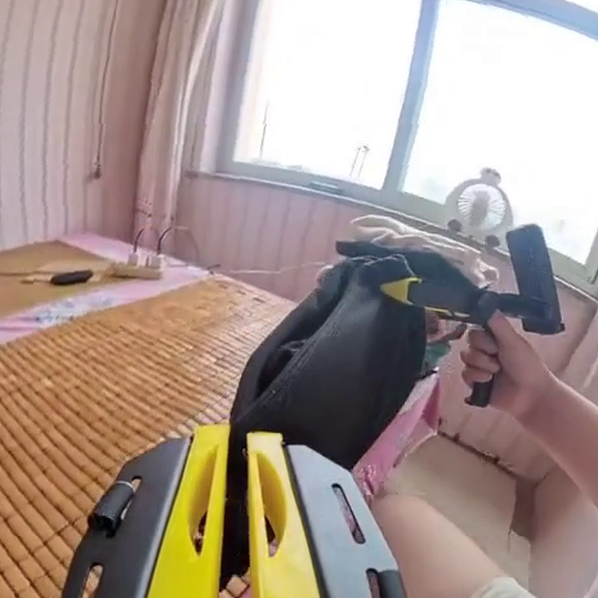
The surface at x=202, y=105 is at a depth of 2.05 metres.
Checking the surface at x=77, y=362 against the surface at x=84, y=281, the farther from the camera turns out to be the surface at x=84, y=281.
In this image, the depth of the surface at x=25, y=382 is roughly 0.63 metres.
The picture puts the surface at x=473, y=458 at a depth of 1.66 metres.
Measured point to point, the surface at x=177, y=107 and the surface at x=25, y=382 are 1.79 metres apart.
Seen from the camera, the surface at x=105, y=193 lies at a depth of 2.03 metres.
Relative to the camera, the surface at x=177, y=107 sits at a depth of 1.90 metres.
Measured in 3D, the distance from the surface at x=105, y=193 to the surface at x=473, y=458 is 2.56 metres.
